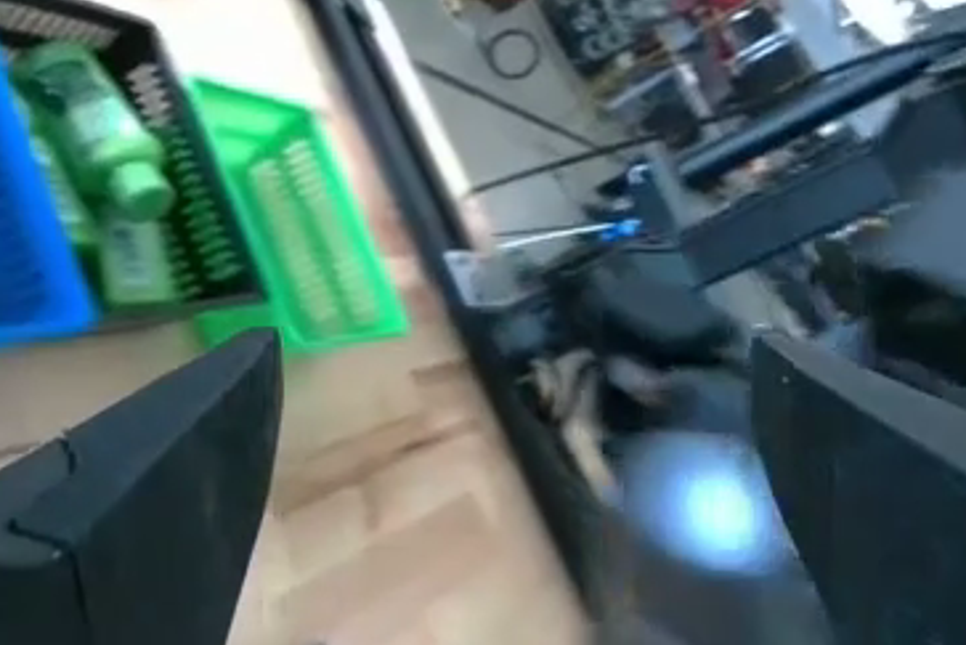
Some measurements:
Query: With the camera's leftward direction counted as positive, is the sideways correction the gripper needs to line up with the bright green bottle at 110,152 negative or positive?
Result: positive
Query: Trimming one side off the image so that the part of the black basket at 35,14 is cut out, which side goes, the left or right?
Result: left
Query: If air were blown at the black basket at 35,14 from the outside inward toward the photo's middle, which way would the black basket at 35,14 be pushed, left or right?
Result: right
